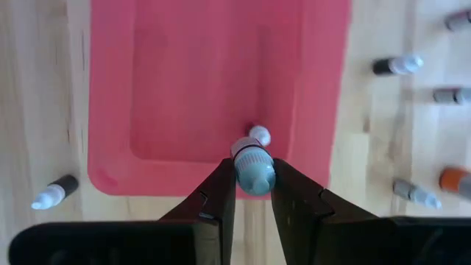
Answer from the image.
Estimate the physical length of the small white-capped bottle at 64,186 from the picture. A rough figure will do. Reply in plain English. About 4 centimeters, I think.
